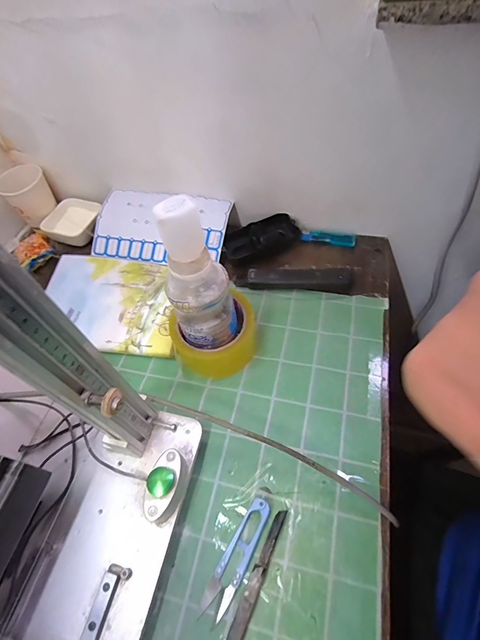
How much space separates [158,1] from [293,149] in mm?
207

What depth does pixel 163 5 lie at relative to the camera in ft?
1.117

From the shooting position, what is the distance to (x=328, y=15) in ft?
1.032

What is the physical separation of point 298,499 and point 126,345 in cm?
25.9

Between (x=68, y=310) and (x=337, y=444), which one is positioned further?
(x=68, y=310)

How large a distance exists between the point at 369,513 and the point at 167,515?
0.599ft

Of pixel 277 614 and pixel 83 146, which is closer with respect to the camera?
pixel 277 614

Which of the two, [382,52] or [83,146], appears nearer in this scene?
[382,52]

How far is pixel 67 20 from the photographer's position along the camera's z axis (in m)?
0.373

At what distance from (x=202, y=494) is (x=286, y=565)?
96mm

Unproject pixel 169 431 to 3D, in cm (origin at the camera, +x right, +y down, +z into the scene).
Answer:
(-7.2, 11.4, 35.5)

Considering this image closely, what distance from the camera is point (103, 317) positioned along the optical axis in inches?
17.83

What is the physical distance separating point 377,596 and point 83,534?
25.7 centimetres

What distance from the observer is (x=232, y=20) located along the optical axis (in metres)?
0.338

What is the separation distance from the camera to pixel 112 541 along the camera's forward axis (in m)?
0.307

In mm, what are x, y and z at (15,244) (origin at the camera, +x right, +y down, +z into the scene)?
(-371, -125, 574)

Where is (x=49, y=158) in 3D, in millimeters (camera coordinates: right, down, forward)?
(-292, -247, 531)

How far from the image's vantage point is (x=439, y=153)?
39.9cm

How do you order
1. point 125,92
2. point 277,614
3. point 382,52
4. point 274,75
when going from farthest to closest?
1. point 125,92
2. point 274,75
3. point 382,52
4. point 277,614

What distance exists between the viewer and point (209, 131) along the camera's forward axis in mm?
441

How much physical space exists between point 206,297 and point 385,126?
0.949ft

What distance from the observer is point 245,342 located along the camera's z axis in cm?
38.1

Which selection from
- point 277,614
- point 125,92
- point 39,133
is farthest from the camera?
point 39,133
